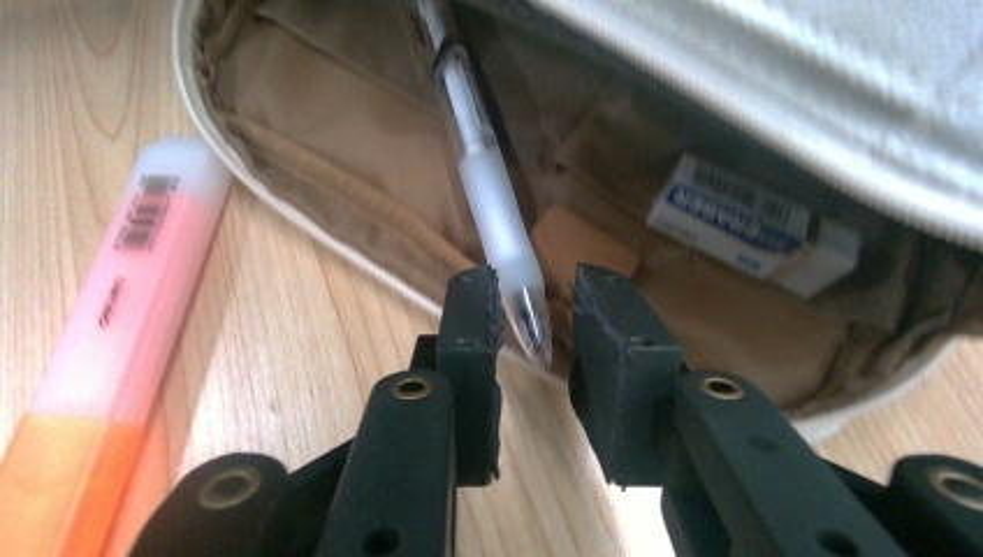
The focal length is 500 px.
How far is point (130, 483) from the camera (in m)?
0.12
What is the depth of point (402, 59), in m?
0.15
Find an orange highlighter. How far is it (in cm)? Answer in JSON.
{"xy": [73, 449], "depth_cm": 10.9}
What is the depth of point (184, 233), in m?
0.14
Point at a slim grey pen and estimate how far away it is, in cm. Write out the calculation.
Position in the image: (485, 179)
Edge pixels: (465, 188), (507, 174)
Apparent span = √((507 - 465)² + (188 - 174)²) = 44 px
True span ≈ 1.1 cm
Distance = focal length × true span / apparent span = 500 × 1.1 / 44 = 12.5 cm
